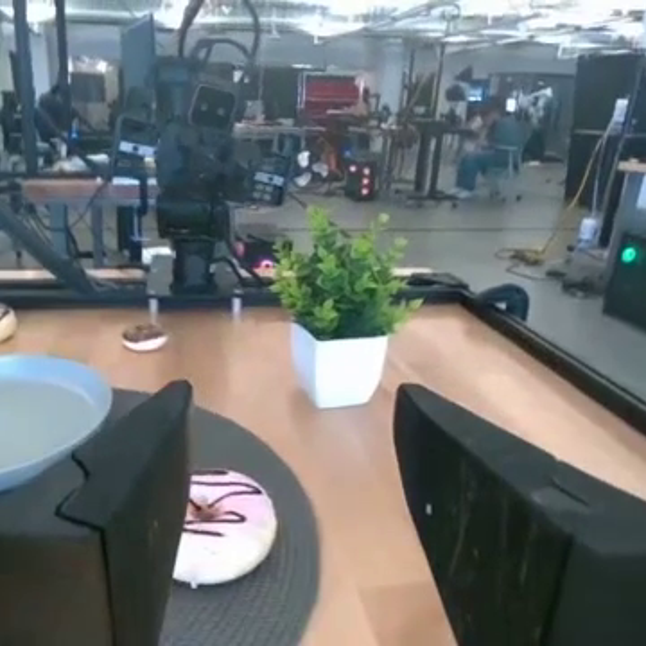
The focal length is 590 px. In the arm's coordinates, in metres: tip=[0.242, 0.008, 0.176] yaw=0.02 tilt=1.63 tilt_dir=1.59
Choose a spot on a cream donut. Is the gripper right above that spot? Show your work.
Cream donut: at (230, 519)
Spot straight below the gripper: below the picture
Error right in the picture ≈ -0.016 m
Error up in the picture ≈ 0.179 m
Picture right, in the arm's axes = (cos(yaw), sin(yaw)) = (cos(0.02), sin(0.02)) = (1.000, 0.020)
Picture up, in the arm's axes = (-sin(yaw), cos(yaw)) = (-0.020, 1.000)
Move = error right × picture right + error up × picture up = -0.016 × (1.000, 0.020) + 0.179 × (-0.020, 1.000) = (-0.020, 0.179) m
Goal = tip + move = (0.242, 0.008) + (-0.020, 0.179) = (0.222, 0.187) m
Distance to move = √((-0.020)² + 0.179²) = 0.180 m
Lined up (within 0.02 m)? 0.180 ≥ 0.02, so no
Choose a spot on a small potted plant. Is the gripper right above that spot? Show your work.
Small potted plant: at (338, 286)
Spot straight below the gripper: below the picture
Error right in the picture ≈ 0.066 m
Error up in the picture ≈ 0.371 m
Picture right, in the arm's axes = (cos(yaw), sin(yaw)) = (cos(0.02), sin(0.02)) = (1.000, 0.020)
Picture up, in the arm's axes = (-sin(yaw), cos(yaw)) = (-0.020, 1.000)
Move = error right × picture right + error up × picture up = 0.066 × (1.000, 0.020) + 0.371 × (-0.020, 1.000) = (0.059, 0.372) m
Goal = tip + move = (0.242, 0.008) + (0.059, 0.372) = (0.301, 0.380) m
Distance to move = √(0.059² + 0.372²) = 0.377 m
Lined up (within 0.02 m)? 0.377 ≥ 0.02, so no
